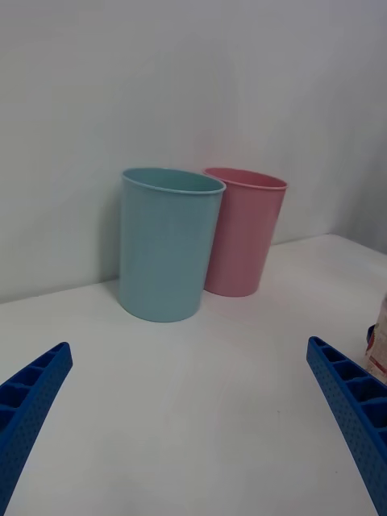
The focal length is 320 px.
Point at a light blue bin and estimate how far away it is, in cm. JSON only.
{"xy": [167, 230], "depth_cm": 44.4}
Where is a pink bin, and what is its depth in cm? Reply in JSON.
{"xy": [249, 212], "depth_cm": 54.3}
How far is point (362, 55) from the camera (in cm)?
80.0
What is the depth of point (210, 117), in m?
0.606
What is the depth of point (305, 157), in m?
0.822
